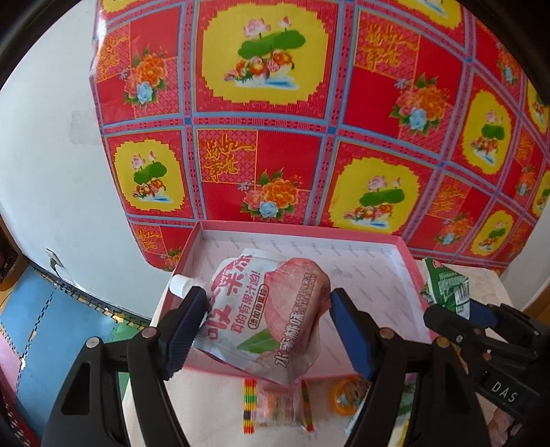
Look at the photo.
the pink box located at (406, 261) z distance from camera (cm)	23.7
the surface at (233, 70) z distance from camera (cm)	15.0
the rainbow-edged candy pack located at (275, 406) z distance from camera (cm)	12.0
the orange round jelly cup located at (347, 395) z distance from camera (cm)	12.8
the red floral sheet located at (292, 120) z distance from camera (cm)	18.1
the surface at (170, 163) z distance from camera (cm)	22.2
